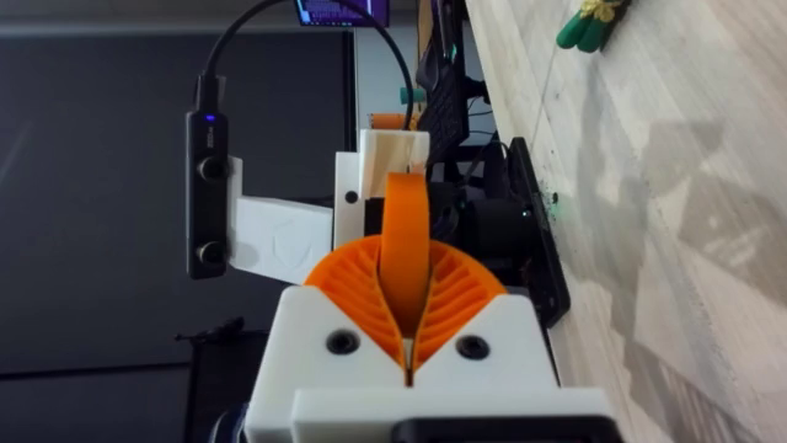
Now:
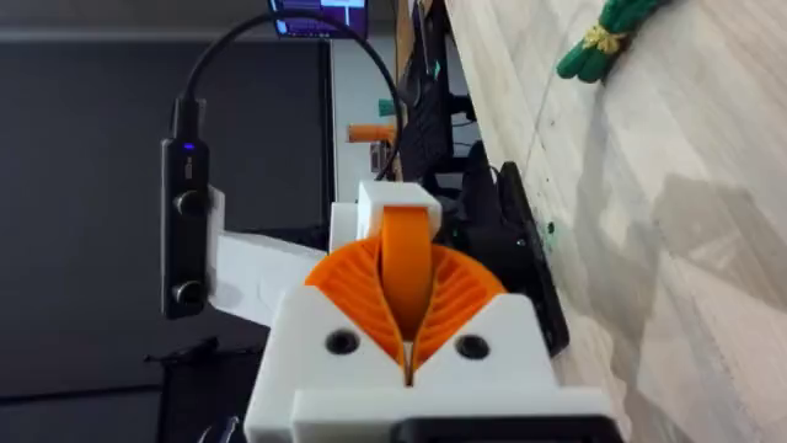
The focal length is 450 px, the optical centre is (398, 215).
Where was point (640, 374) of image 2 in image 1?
[635, 326]
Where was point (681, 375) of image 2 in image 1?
[666, 326]
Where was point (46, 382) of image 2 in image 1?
[84, 358]
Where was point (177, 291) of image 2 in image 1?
[200, 250]
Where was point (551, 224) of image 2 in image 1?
[555, 194]
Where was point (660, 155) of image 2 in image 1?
[650, 117]
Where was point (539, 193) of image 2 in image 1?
[544, 166]
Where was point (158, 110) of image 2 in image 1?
[186, 100]
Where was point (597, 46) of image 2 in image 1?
[593, 14]
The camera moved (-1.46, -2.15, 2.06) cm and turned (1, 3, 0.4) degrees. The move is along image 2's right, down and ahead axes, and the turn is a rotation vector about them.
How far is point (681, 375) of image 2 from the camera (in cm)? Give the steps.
In image 1: (666, 326)
Lens distortion: small
Corrected for the turn = (666, 326) rotated by (-1, -3, -0.4) degrees = (637, 329)
Shift in y = 329 - 375 = -46 px
Pixels from centre = 329 - 215 = 114 px
Depth = (focal length * move down - pixels from centre * move ahead) / shift = (450 * (-2.15) - 114 * 2.06) / (-46) = (-967.5 - 234.84) / (-46) = -1202.34 / (-46) = 26.1 cm
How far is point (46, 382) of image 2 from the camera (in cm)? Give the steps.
In image 1: (84, 358)
Lens distortion: small
Corrected for the turn = (84, 358) rotated by (-1, -3, -0.4) degrees = (47, 375)
Shift in y = 375 - 382 = -7 px, too small to triangulate
Estimated depth ~ 184.3 cm
